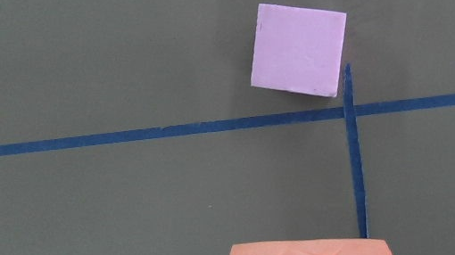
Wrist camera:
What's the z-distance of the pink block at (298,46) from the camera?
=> 29.3 centimeters.
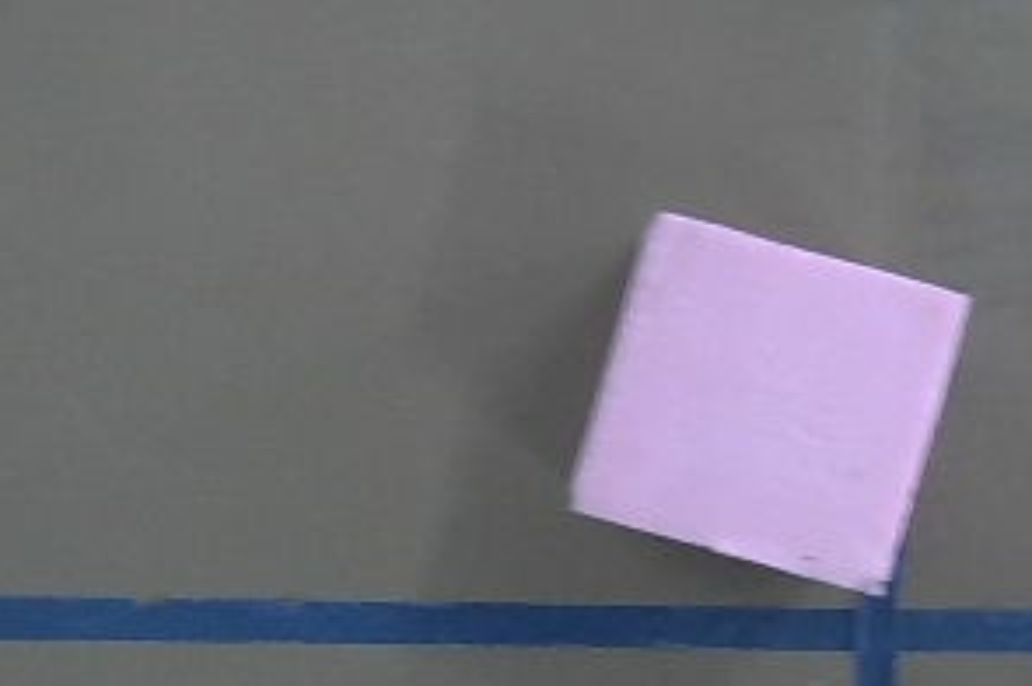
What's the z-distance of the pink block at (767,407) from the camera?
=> 30.9 centimeters.
